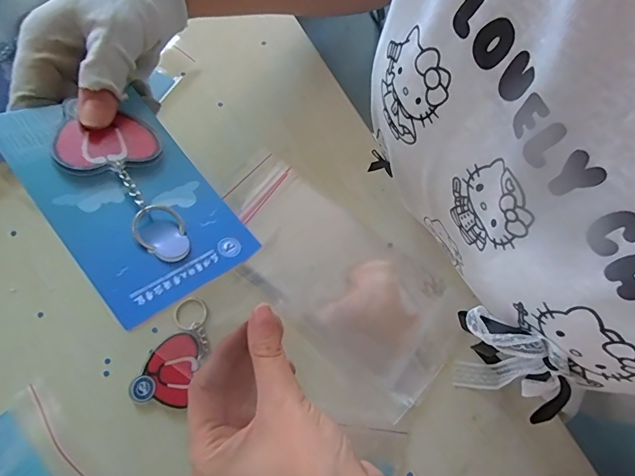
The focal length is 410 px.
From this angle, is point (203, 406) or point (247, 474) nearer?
point (247, 474)

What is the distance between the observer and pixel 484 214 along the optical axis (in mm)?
210

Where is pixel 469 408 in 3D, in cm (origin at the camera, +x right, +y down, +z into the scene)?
(10.7, 12.1, 28.6)

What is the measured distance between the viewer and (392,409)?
280 millimetres

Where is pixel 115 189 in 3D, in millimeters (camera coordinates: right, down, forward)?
(-106, -26, 221)

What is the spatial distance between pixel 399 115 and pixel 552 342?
14.2cm

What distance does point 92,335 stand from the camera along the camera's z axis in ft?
1.016

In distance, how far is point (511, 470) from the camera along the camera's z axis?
27.8 centimetres

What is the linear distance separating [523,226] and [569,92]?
63 millimetres

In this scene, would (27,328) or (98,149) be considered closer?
(98,149)

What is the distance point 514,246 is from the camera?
0.196m

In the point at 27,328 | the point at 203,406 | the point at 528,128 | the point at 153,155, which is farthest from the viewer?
the point at 27,328

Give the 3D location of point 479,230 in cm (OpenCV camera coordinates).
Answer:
(8.7, -0.4, 21.7)

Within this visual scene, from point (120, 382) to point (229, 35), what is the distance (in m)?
0.305

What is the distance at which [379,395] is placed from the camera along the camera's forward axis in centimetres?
28.6

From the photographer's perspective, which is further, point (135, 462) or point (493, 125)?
point (135, 462)

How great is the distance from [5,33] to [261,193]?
258mm

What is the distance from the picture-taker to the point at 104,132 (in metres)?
0.232

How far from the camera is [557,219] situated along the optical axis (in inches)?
6.85

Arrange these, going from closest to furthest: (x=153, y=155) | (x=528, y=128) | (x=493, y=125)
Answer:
(x=528, y=128) < (x=493, y=125) < (x=153, y=155)

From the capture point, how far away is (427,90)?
209mm

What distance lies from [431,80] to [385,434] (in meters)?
0.225

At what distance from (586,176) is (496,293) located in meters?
0.081
